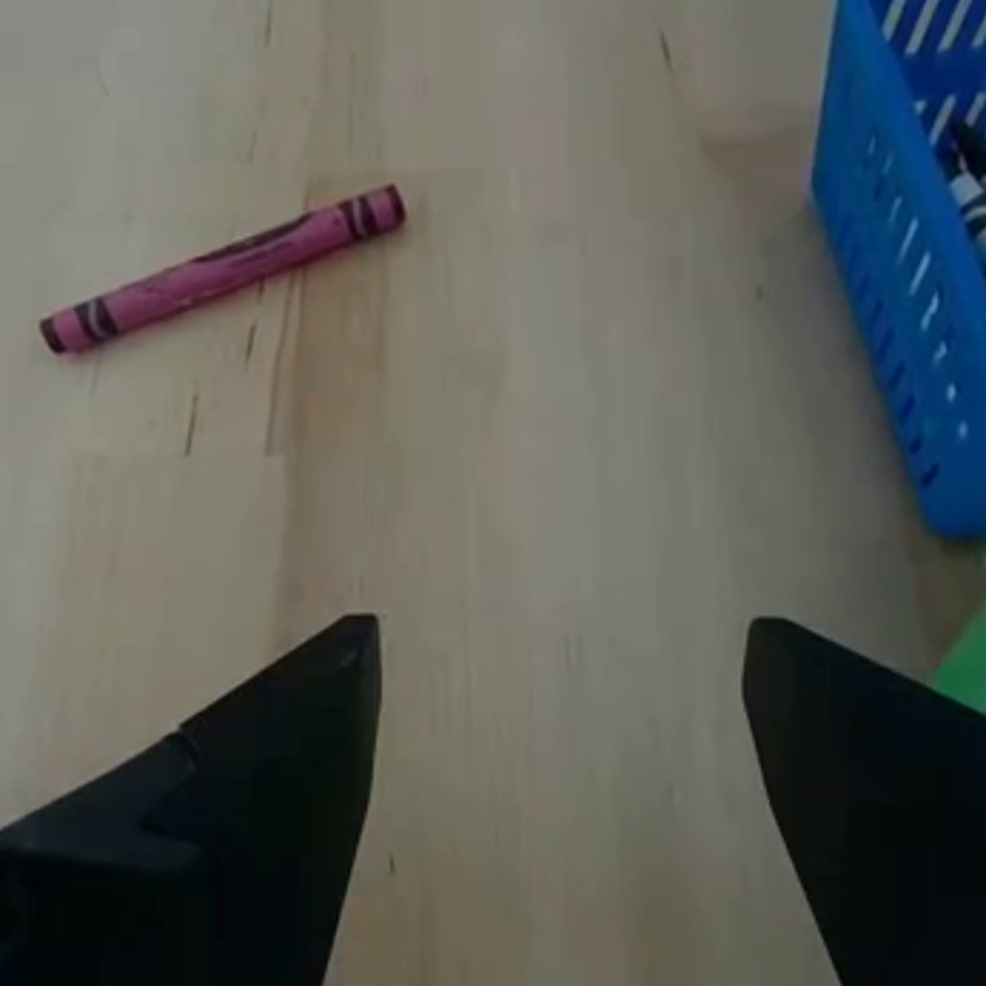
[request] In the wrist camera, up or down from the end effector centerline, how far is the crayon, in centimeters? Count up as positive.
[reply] 4
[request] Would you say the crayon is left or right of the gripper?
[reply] left
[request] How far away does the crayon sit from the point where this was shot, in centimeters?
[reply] 20
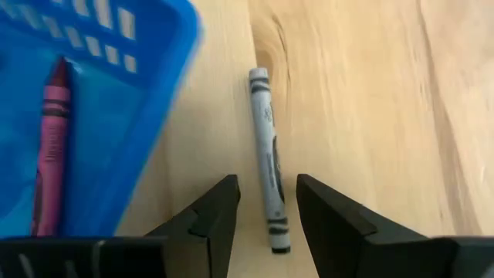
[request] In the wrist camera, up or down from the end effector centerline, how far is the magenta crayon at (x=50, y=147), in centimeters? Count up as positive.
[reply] 2
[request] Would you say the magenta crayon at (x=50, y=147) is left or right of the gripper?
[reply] left
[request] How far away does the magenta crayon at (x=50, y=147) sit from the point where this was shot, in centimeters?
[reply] 9
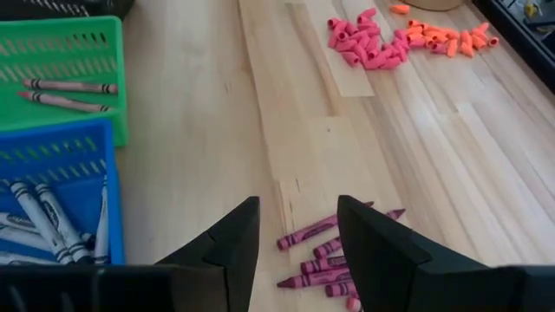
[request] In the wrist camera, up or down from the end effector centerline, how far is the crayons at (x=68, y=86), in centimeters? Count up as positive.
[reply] 3
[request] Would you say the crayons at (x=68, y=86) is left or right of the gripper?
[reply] left
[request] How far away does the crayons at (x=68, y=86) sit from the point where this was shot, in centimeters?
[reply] 26
